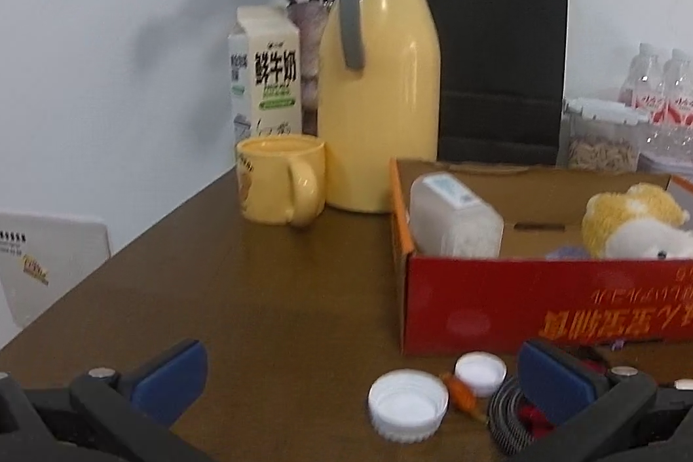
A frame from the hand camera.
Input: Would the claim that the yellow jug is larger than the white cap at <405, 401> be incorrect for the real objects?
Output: no
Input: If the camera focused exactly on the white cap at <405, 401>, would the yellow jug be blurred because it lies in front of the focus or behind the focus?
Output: behind the focus
